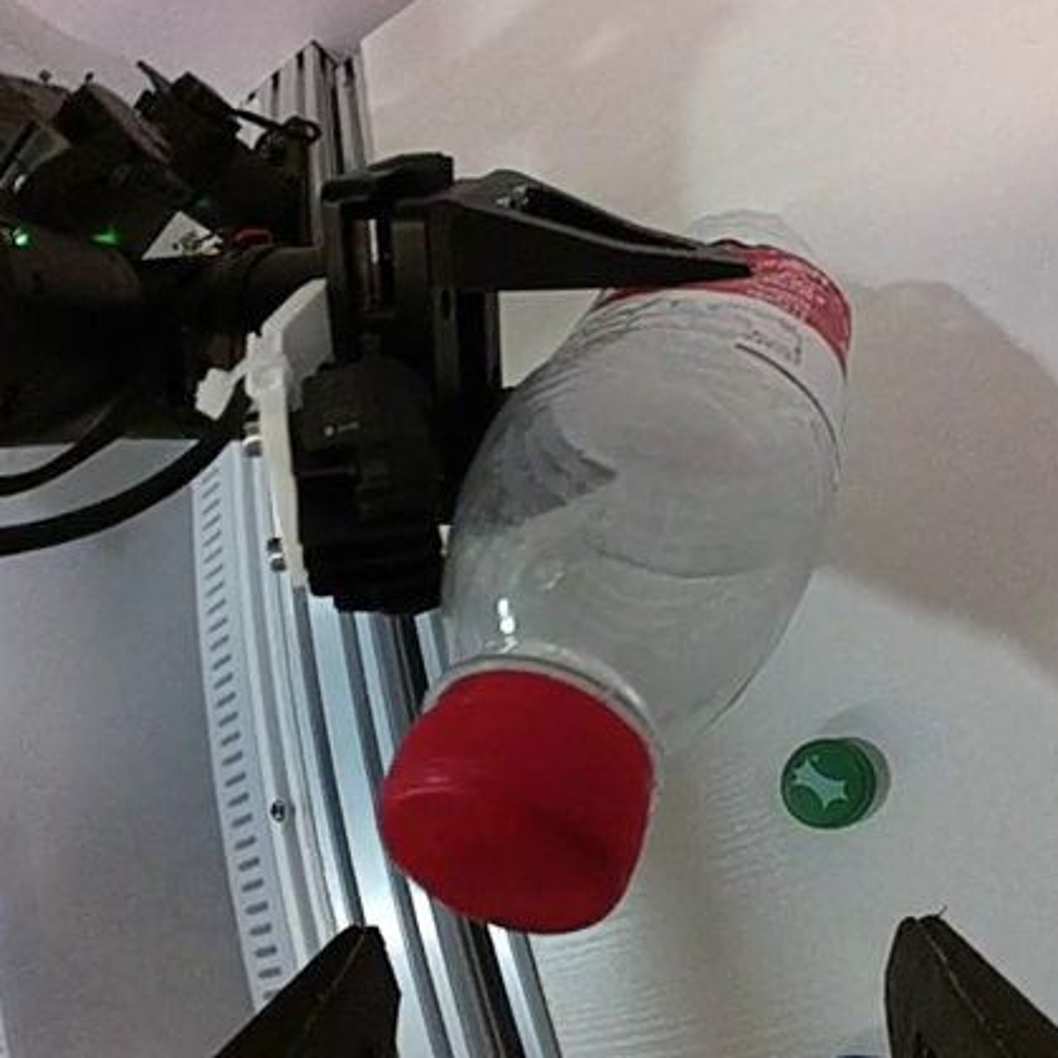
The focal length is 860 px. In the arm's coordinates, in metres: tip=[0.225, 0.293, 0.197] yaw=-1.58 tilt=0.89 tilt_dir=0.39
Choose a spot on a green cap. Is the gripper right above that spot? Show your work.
Green cap: at (832, 784)
Spot straight below the gripper: (899, 881)
Gap right in the picture ≈ -0.017 m
Gap up in the picture ≈ 0.034 m
Picture right, in the arm's axes = (cos(yaw), sin(yaw)) = (cos(-1.58), sin(-1.58)) = (-0.009, -1.000)
Picture up, in the arm's axes = (-sin(yaw), cos(yaw)) = (1.000, -0.009)
Move = gap right × picture right + gap up × picture up = -0.017 × (-0.009, -1.000) + 0.034 × (1.000, -0.009) = (0.034, 0.017) m
New position = tip + move = (0.225, 0.293) + (0.034, 0.017) = (0.259, 0.310) m
Length of the move = √(0.034² + 0.017²) = 0.038 m
Lined up (within 0.02 m)? 0.038 ≥ 0.02, so no
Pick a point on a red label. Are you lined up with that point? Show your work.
Red label: at (786, 281)
Spot straight below the gripper: (899, 881)
Gap right in the picture ≈ 0.010 m, ignoring height (the point only appears left of the landing spot because of the viewpoint)
Gap up in the picture ≈ 0.143 m
Picture right, in the arm's axes = (cos(yaw), sin(yaw)) = (cos(-1.58), sin(-1.58)) = (-0.009, -1.000)
Picture up, in the arm's axes = (-sin(yaw), cos(yaw)) = (1.000, -0.009)
Move = gap right × picture right + gap up × picture up = 0.010 × (-0.009, -1.000) + 0.143 × (1.000, -0.009) = (0.143, -0.011) m
New position = tip + move = (0.225, 0.293) + (0.143, -0.011) = (0.368, 0.282) m
Length of the move = √(0.143² + (-0.011)²) = 0.143 m
Lined up (within 0.02 m)? 0.143 ≥ 0.02, so no
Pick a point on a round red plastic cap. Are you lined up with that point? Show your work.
Round red plastic cap: at (521, 784)
Spot straight below the gripper: (899, 881)
Gap right in the picture ≈ -0.004 m
Gap up in the picture ≈ 0.023 m
Picture right, in the arm's axes = (cos(yaw), sin(yaw)) = (cos(-1.58), sin(-1.58)) = (-0.009, -1.000)
Picture up, in the arm's axes = (-sin(yaw), cos(yaw)) = (1.000, -0.009)
Move = gap right × picture right + gap up × picture up = -0.004 × (-0.009, -1.000) + 0.023 × (1.000, -0.009) = (0.023, 0.004) m
New position = tip + move = (0.225, 0.293) + (0.023, 0.004) = (0.248, 0.297) m
Length of the move = √(0.023² + 0.004²) = 0.023 m
Lined up (within 0.02 m)? 0.023 ≥ 0.02, so no
